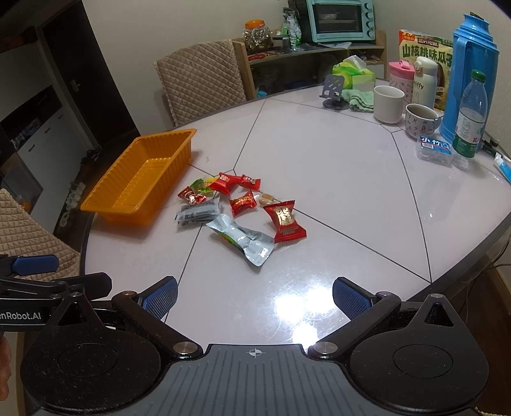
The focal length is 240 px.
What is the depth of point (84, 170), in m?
2.282
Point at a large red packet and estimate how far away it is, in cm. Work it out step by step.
Pixel: (281, 212)
Edge pixels: (279, 202), (291, 240)
Size in the image = √((291 - 279)² + (240 - 202)²) = 40 px
Real size ≈ 6.4 cm
Depth = focal length × real size / size in the image = 240 × 6.4 / 40 = 38.4 cm
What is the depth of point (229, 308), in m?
0.316
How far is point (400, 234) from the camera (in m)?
0.329
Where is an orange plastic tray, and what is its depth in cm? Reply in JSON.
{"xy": [132, 191], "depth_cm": 54.2}
